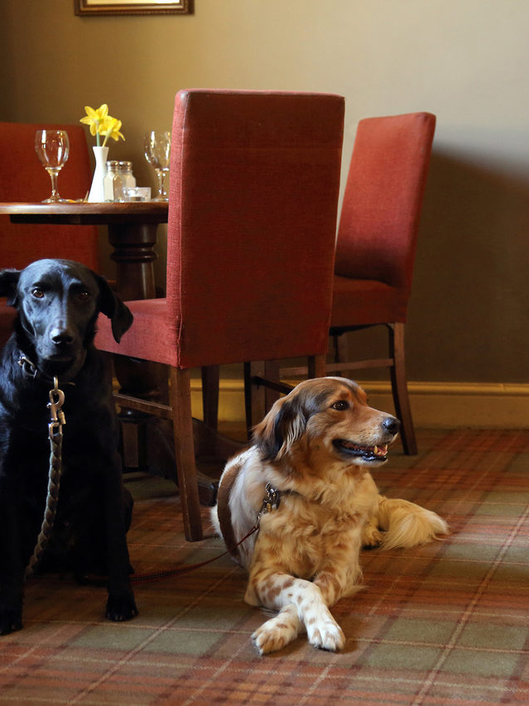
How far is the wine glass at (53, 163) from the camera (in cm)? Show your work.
Edge pixels: (52, 129), (52, 203)
Physical span ~ 21.7 cm
Apparent span = 203 - 129 = 74 px
Focal length ~ 980 px
Distance = focal length * physical span / apparent span = 980 * 21.7 / 74 = 287.4 cm
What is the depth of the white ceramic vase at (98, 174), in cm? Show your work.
Edge pixels: (100, 146), (95, 203)
Physical span ~ 18.3 cm
Apparent span = sqrt((100 - 95)**2 + (203 - 146)**2) = 57 px
Distance = focal length * physical span / apparent span = 980 * 18.3 / 57 = 314.6 cm
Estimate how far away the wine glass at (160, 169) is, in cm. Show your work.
Edge pixels: (158, 131), (156, 197)
Physical span ~ 22.1 cm
Apparent span = sqrt((158 - 156)**2 + (197 - 131)**2) = 66 px
Distance = focal length * physical span / apparent span = 980 * 22.1 / 66 = 328.2 cm
